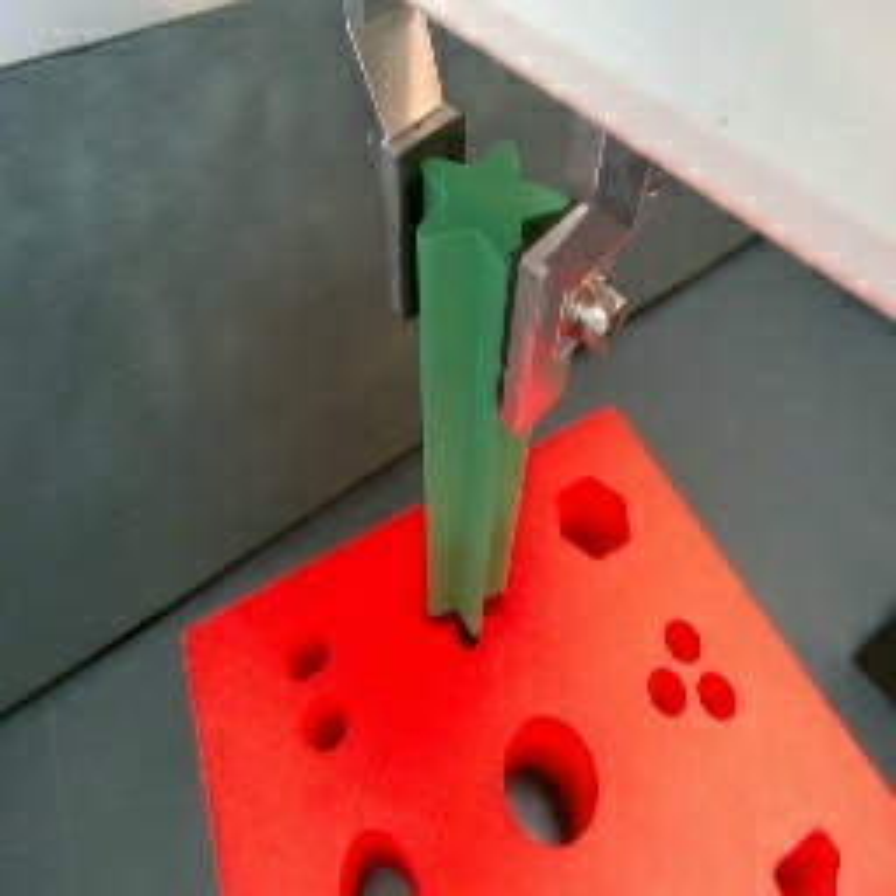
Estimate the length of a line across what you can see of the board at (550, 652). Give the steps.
Actual size ≈ 25.4 cm
Opposite edges: (187, 652), (789, 652)
Size in the image = 789 - 187 = 602 px
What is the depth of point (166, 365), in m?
0.284
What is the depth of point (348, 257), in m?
0.318
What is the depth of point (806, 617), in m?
0.292
